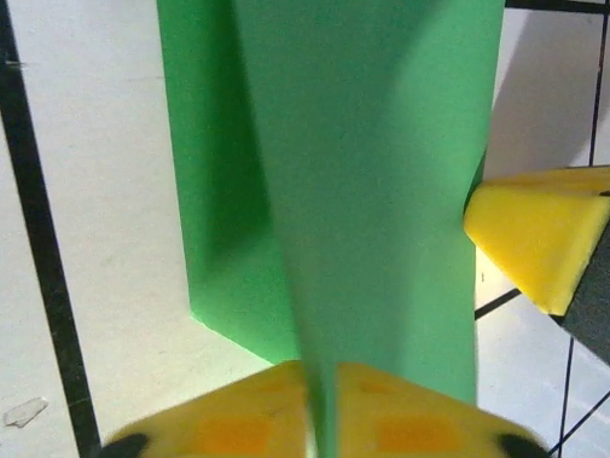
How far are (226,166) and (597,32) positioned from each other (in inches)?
6.43

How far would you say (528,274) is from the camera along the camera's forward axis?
127 millimetres

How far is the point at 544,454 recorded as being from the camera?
0.202ft

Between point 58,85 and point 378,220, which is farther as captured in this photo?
point 378,220

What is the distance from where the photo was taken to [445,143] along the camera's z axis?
13.0cm

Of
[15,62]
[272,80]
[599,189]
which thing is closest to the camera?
[15,62]

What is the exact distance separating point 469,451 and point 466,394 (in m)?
0.119

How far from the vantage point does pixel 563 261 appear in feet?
0.389

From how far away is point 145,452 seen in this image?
62 mm

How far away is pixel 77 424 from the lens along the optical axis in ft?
0.290

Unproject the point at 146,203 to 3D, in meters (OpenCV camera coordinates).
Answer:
(-0.029, -0.005, 0.087)

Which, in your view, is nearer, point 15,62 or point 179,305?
point 15,62

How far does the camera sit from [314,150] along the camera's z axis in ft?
0.337

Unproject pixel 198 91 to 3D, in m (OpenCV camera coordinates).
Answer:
(-0.019, -0.025, 0.084)

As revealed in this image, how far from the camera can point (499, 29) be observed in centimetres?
13.6

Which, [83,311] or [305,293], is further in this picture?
[305,293]

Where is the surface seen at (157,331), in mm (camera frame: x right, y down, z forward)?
(-29, 20, 94)

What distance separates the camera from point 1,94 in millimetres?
70

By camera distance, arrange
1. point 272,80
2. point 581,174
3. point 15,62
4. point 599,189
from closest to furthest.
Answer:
point 15,62 → point 272,80 → point 599,189 → point 581,174

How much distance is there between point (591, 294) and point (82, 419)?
117mm

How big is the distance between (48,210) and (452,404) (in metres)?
0.071

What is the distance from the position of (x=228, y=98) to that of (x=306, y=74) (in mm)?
19

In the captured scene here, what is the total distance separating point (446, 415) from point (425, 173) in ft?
0.236
